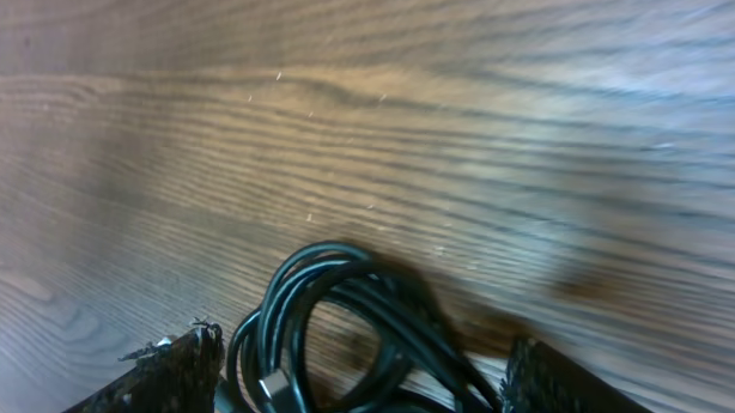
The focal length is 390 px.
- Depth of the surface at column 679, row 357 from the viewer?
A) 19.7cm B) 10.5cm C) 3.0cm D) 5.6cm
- B
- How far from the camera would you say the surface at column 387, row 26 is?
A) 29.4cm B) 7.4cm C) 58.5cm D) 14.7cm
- D
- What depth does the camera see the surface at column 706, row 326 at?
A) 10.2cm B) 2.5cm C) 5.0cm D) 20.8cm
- A
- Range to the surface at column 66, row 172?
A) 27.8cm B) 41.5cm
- A
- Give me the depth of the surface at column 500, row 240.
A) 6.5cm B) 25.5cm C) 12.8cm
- C
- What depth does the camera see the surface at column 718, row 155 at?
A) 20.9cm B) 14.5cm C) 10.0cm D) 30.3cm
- C
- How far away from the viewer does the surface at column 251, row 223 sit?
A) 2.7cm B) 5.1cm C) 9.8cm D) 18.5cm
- D
